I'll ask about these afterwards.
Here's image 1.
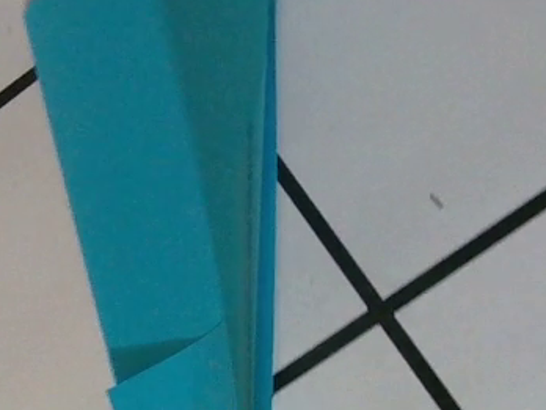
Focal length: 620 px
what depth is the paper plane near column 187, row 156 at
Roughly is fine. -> 15 cm.
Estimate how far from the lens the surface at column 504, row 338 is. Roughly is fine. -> 14 cm.
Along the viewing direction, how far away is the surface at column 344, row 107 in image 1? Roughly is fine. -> 15 cm.
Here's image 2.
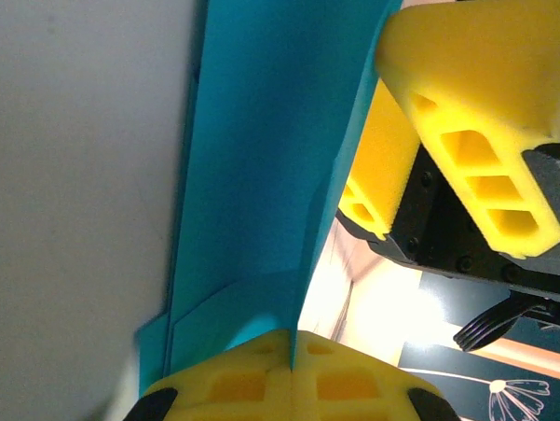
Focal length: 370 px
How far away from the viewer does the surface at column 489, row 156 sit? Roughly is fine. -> 8 cm.
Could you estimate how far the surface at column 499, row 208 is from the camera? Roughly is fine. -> 8 cm.
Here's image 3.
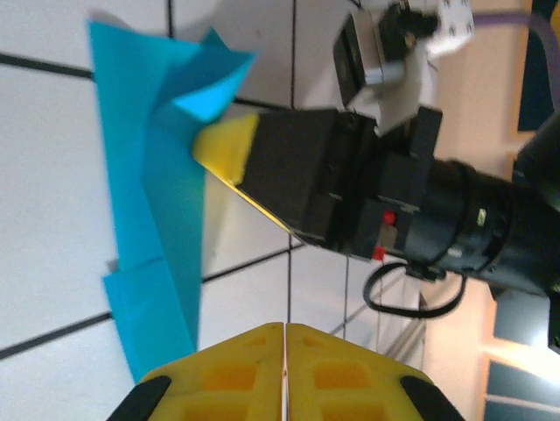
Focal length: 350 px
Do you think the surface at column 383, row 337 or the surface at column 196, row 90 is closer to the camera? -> The surface at column 196, row 90.
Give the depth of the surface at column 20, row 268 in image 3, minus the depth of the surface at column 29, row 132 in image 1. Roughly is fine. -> -4 cm.
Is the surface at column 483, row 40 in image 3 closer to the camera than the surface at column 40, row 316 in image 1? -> No.
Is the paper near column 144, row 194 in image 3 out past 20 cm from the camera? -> No.
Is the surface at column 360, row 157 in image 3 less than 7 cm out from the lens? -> No.
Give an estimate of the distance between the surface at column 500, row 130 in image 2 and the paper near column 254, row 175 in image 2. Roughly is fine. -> 5 cm.
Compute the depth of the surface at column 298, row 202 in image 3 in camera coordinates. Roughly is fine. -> 15 cm.
